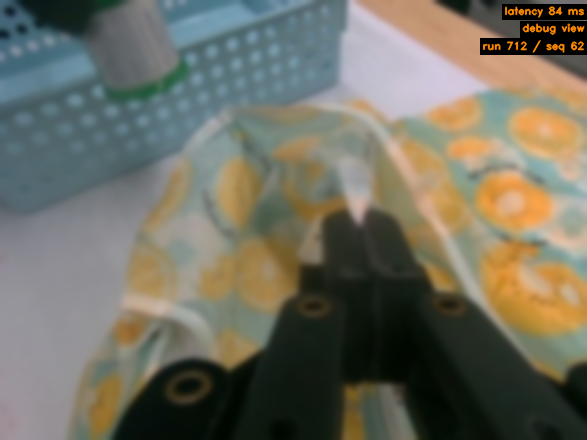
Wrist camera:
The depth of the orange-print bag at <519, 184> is 24.5 cm.
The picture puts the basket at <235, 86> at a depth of 29.8 cm.
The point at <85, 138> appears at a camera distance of 27.1 cm.
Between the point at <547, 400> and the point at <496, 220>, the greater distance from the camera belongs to the point at <496, 220>.
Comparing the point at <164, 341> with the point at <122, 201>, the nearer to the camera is the point at <164, 341>.
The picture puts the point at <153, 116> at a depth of 28.3 cm.
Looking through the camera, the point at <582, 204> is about 23.0 cm away.
